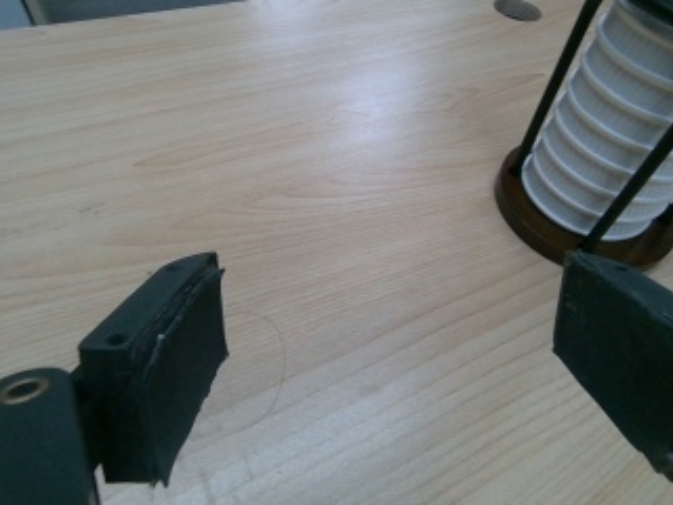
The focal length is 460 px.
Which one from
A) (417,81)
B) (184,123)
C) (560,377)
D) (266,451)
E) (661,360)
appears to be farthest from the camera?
(417,81)

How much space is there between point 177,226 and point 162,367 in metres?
0.188

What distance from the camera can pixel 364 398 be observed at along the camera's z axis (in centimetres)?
19.8

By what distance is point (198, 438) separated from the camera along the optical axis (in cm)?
18.2

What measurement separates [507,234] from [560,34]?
11.05 inches

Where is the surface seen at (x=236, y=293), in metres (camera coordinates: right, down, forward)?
(-0.049, 0.020, 0.224)

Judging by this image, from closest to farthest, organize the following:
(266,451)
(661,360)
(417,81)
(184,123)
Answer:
(661,360), (266,451), (184,123), (417,81)

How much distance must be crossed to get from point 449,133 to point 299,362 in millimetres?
198

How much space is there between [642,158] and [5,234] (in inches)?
12.34

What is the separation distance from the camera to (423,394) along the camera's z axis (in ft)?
0.660

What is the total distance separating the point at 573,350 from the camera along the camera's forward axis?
93mm

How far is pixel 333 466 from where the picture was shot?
0.180m

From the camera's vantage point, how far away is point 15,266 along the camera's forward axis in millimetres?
222

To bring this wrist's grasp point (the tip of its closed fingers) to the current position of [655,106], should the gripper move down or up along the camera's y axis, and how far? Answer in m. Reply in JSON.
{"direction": "up", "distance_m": 0.070}

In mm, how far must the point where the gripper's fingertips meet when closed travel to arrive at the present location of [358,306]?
114

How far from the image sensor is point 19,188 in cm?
25.2

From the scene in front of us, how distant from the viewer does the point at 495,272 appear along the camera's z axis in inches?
9.68

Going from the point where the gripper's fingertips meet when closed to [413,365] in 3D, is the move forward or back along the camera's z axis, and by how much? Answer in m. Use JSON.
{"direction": "forward", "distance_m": 0.096}

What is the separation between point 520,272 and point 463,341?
5.8 cm

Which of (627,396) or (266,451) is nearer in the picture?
(627,396)

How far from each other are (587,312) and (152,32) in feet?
1.267

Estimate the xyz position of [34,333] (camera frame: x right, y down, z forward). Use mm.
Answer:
(-134, 36, 203)

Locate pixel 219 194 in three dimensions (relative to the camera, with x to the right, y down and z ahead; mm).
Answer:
(-67, -33, 262)

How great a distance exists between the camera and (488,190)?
11.25 inches

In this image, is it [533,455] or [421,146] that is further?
[421,146]

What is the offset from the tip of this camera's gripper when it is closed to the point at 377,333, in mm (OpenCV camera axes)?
(8, 31, 104)

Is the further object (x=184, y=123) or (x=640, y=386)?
(x=184, y=123)
